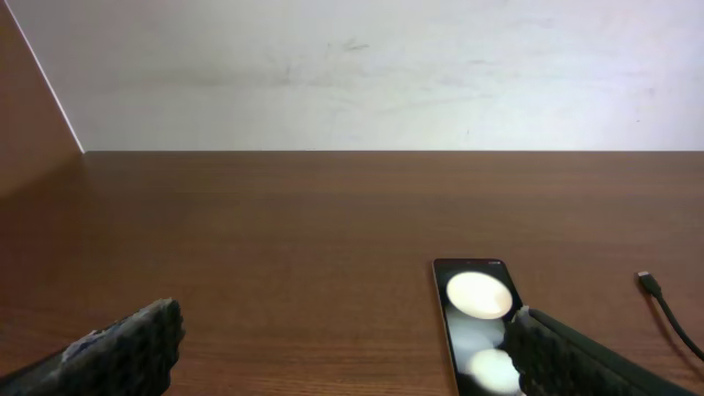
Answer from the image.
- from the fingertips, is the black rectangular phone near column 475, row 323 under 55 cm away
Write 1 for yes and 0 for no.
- 1
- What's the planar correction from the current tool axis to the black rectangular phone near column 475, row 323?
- right 10.4 cm, then down 15.4 cm
